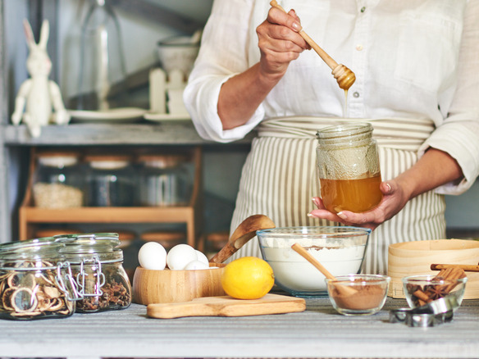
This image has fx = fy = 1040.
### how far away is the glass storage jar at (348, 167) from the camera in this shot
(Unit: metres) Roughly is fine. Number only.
1.5

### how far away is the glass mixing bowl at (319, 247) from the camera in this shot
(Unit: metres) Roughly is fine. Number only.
1.5

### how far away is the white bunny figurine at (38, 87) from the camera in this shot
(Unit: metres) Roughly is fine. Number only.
2.4

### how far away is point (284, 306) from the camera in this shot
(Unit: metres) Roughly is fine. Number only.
1.4

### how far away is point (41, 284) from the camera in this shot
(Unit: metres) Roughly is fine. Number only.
1.3

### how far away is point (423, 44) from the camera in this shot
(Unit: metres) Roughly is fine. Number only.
1.9

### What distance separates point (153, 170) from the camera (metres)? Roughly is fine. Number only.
2.5

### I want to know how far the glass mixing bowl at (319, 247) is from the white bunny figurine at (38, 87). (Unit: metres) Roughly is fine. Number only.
1.2

